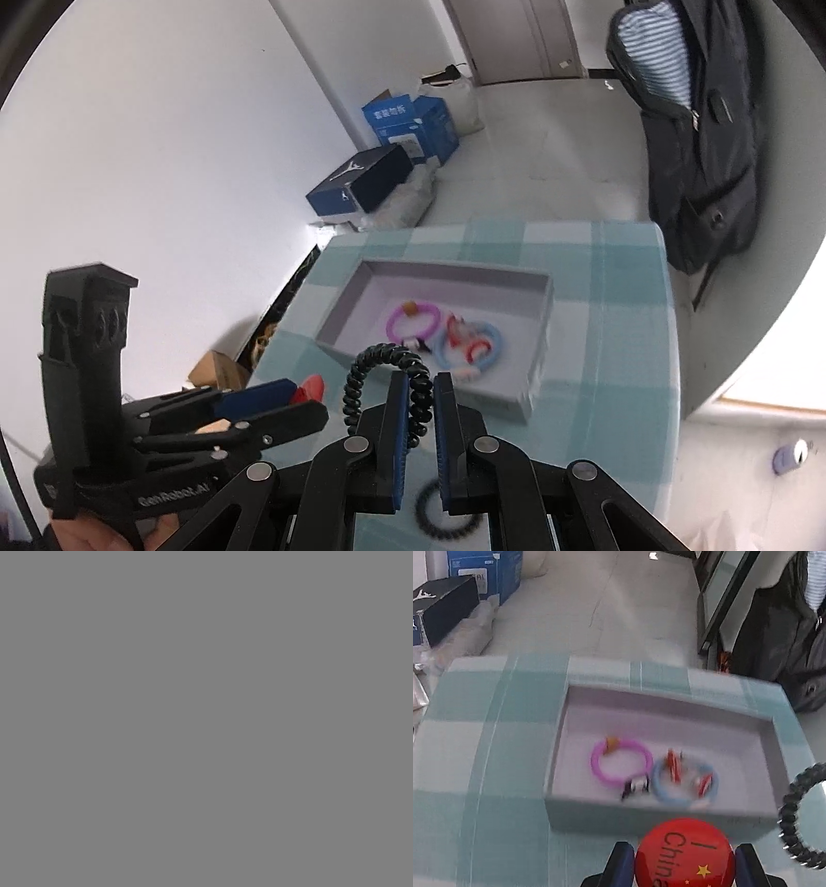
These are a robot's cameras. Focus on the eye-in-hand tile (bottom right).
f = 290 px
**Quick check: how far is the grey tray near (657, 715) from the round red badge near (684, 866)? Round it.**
roughly 16 centimeters

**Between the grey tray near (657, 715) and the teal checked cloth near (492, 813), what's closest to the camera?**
Should be the teal checked cloth.

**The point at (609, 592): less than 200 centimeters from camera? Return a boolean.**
True

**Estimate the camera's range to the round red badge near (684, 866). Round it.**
Estimated at 10 centimeters.

